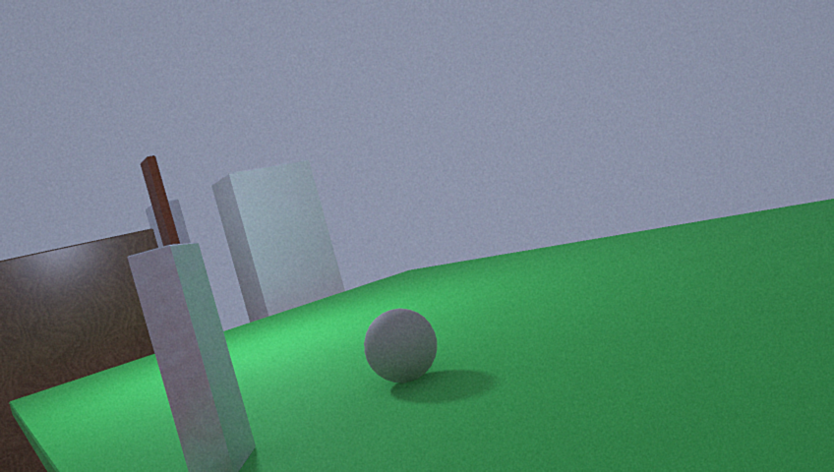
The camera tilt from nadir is 89°.
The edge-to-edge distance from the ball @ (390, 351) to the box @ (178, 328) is 0.11 metres.
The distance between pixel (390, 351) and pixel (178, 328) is 0.18 metres.
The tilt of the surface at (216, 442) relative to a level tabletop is 90°.
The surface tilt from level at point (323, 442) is 0°.
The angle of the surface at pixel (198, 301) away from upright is 0°.
